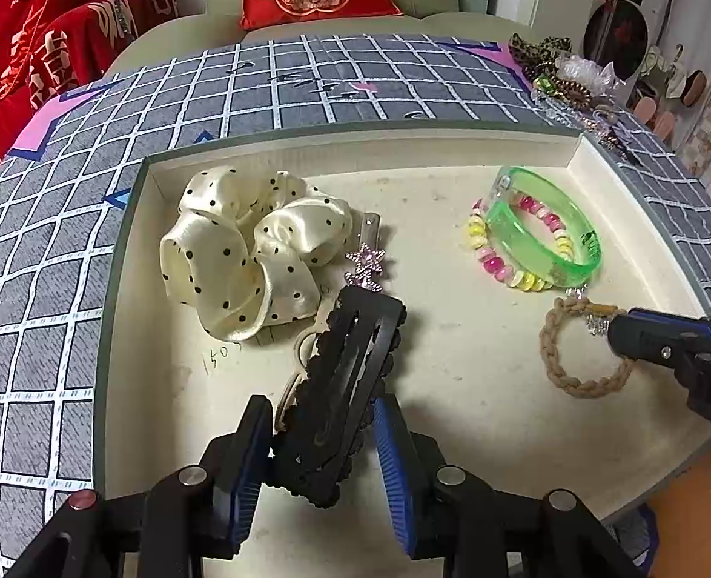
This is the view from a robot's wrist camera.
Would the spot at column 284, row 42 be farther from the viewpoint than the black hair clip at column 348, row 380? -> Yes
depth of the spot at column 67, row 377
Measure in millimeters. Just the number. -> 135
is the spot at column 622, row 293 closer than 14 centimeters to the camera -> No
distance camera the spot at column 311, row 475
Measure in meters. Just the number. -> 0.11
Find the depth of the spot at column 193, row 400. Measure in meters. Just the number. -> 0.13
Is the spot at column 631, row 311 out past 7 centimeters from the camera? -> Yes
